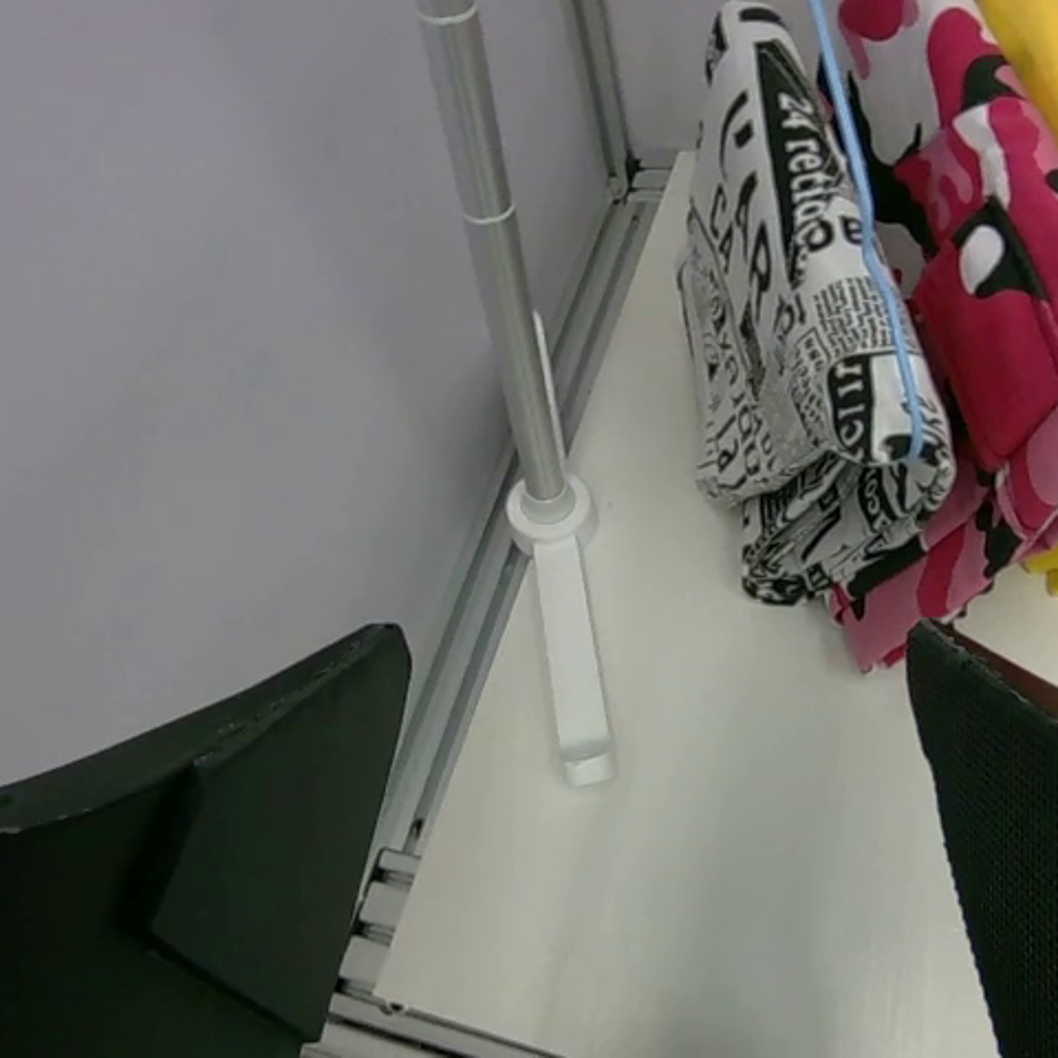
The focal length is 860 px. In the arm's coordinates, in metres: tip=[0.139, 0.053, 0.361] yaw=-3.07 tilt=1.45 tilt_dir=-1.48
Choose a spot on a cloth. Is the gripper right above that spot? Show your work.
Cloth: pixel (805, 428)
Going straight down, the gripper lands at: (747, 937)
Offset right in the picture ≈ 0.044 m
Offset up in the picture ≈ 0.173 m
Picture right, in the arm's axes = (cos(yaw), sin(yaw)) = (cos(-3.07), sin(-3.07)) = (-0.997, -0.072)
Picture up, in the arm's axes = (-sin(yaw), cos(yaw)) = (0.072, -0.997)
Move = offset right * picture right + offset up * picture up = 0.044 * (-0.997, -0.072) + 0.173 * (0.072, -0.997) = (-0.031, -0.176) m
Target = tip + move = (0.139, 0.053) + (-0.031, -0.176) = (0.108, -0.123) m
Length of the move = sqrt((-0.031)^2 + (-0.176)^2) = 0.179 m
Lined up (within 0.02 m)? 0.179 >= 0.02, so no
